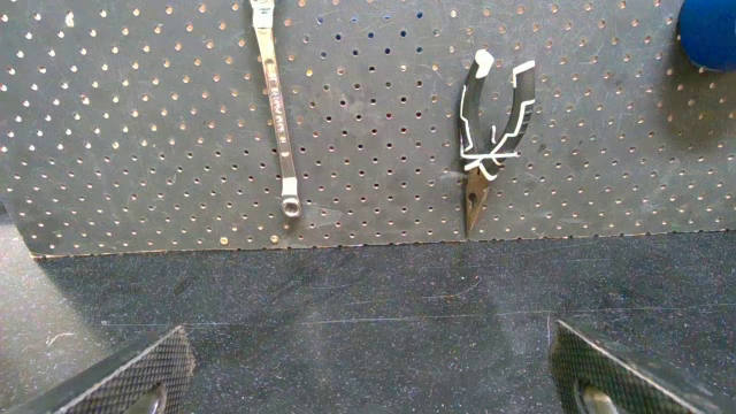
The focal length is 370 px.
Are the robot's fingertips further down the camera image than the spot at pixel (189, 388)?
no
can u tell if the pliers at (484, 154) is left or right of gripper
right
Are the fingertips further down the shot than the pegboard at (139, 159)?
yes
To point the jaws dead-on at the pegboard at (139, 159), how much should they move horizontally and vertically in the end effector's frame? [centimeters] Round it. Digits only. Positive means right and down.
-22, 4
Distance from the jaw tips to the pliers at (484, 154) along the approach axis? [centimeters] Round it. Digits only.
23
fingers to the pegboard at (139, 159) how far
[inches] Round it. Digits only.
13
